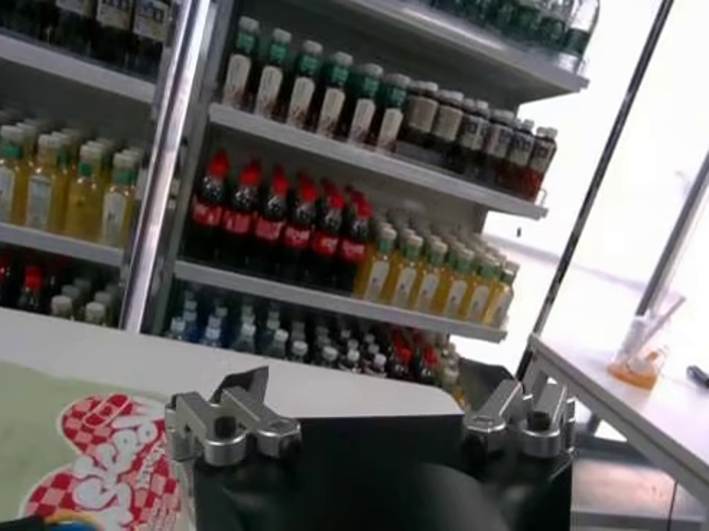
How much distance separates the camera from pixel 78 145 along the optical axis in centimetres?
107.0

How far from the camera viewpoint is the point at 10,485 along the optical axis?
315 millimetres

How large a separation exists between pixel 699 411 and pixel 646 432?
23.6 centimetres

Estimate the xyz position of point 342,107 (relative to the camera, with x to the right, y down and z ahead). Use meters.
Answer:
(-0.027, -0.368, 1.120)

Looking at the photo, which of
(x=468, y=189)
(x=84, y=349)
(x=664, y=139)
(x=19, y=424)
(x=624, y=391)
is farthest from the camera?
(x=664, y=139)

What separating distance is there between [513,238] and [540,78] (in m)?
0.70

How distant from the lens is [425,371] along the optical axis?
127.9 centimetres

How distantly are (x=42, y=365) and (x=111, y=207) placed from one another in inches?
25.21

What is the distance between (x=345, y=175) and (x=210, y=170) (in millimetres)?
489

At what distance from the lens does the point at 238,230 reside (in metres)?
1.10

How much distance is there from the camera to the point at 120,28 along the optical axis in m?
0.98

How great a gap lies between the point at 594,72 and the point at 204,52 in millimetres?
1415

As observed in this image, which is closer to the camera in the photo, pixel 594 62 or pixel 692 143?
pixel 594 62

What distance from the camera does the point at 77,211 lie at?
1.02 meters

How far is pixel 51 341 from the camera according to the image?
1.669 feet

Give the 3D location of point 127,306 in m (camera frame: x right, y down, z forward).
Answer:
(-0.462, 0.084, 0.969)

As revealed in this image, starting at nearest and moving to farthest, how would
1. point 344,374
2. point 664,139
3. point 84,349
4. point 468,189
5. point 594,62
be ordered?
point 84,349, point 344,374, point 468,189, point 594,62, point 664,139

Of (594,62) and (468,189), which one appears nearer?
(468,189)

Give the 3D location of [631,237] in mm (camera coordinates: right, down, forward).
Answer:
(1195, -120, 2053)

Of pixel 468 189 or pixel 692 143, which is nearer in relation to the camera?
pixel 468 189

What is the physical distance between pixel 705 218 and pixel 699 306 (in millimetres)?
422

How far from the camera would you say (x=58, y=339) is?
513 mm

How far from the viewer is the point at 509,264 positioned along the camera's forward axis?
1.30m
